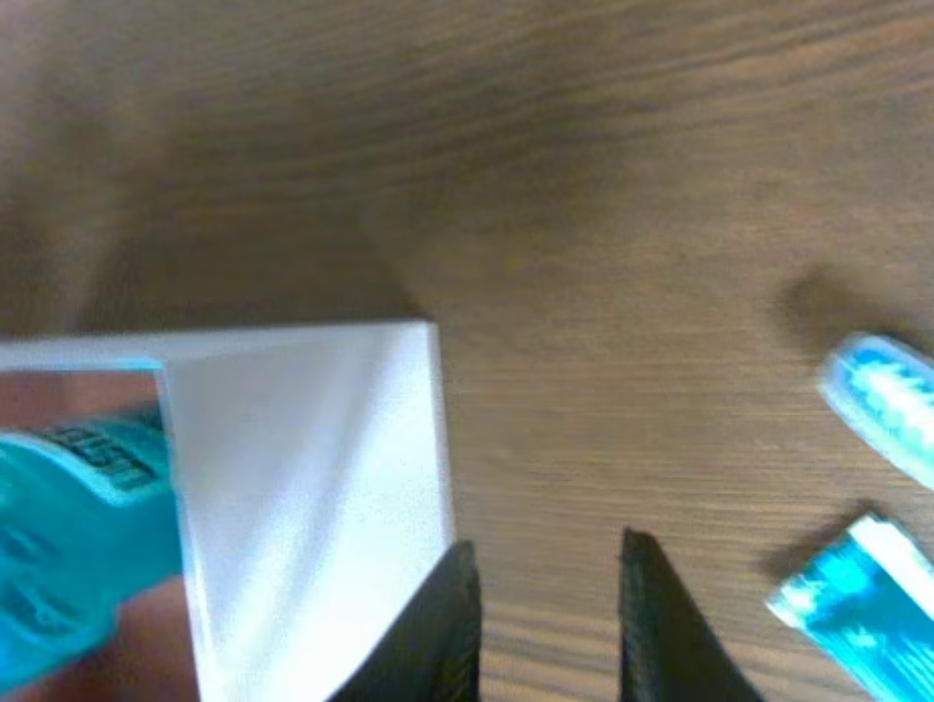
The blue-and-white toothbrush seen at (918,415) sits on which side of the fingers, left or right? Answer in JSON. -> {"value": "right"}
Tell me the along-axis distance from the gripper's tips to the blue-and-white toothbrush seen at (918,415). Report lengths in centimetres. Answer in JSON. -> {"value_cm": 4.3}
